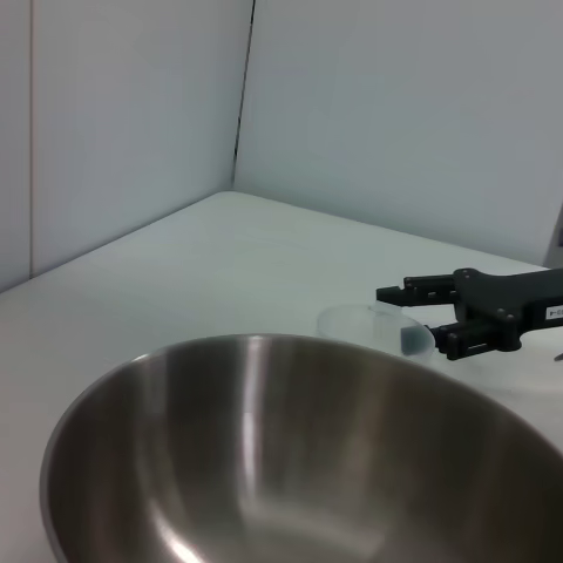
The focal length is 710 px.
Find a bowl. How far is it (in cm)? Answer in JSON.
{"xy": [329, 468], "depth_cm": 38.6}
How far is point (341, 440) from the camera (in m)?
0.385
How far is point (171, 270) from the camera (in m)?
0.679
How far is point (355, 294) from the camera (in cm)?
67.5
